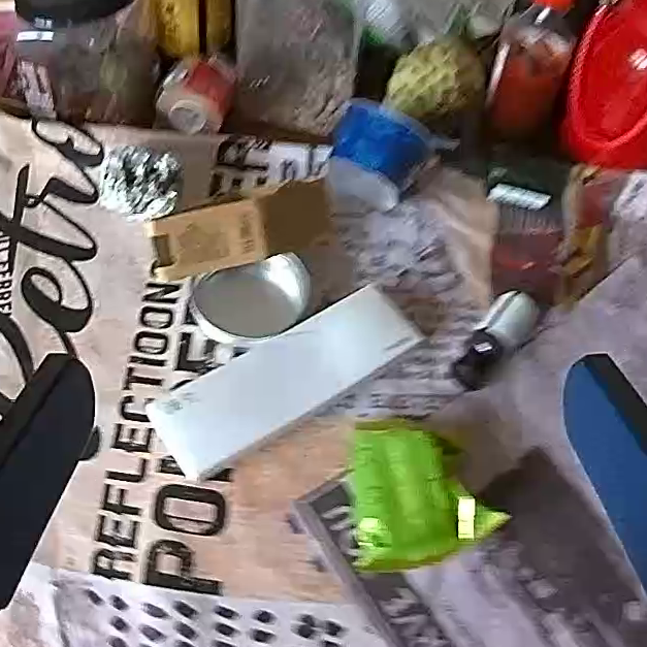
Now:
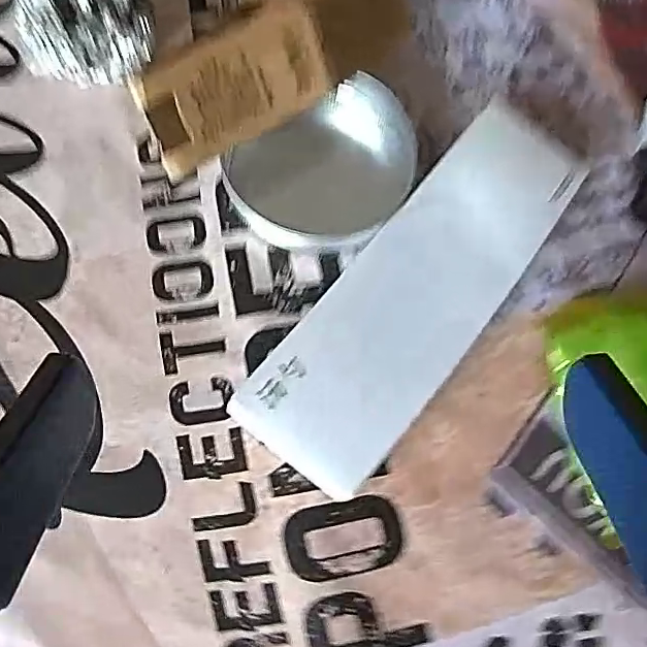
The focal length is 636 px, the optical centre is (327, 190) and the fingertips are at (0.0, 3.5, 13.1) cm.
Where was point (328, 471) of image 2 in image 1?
[191, 462]
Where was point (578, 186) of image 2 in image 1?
[410, 347]
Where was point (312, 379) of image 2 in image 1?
[197, 405]
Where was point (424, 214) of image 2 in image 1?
[297, 337]
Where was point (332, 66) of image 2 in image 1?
[269, 242]
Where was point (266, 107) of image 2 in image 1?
[223, 256]
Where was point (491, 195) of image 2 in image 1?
[345, 338]
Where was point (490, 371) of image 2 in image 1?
[313, 443]
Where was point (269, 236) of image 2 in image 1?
[208, 332]
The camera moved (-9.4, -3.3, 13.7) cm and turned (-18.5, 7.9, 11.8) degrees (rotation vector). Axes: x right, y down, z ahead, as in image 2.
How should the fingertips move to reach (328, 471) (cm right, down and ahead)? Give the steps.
Same point in image 1: (191, 462)
Lens distortion: too large to triangulate
Depth by eye ≈ 17.9 cm
Right of the camera ≈ 0.0 cm
Down from the camera ≈ 8.5 cm
From the fingertips = (right, down, depth) - fingertips = (0.0, 8.5, 17.9) - (0.0, 3.5, 13.1) = (0.0, 5.0, 4.8) cm
Between the fingers? no
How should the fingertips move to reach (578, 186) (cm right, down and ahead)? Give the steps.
Same point in image 1: (410, 347)
Lens distortion: noticeable, but triangulation still works here
Without the rotation = (410, 347) rotated by (18.5, -7.9, -11.8) degrees = (329, 128)
Parallax in x = 329 - 578 = -249 px
Pixels from centre = 329 - 327 = 2 px
Depth = (focal length × move right - pixels from centre × move ahead) / parallax = (636 × (-9.4) - 2 × 13.7) / (-249) = (-5978.4 - 27.4) / (-249) = -6005.8 / (-249) = 24.1 cm
Right of the camera ≈ 10.1 cm
Down from the camera ≈ -0.2 cm
From the fingertips = (right, down, depth) - fingertips = (10.1, -0.2, 24.1) - (0.0, 3.5, 13.1) = (10.1, -3.7, 11.0) cm
Between the fingers? no
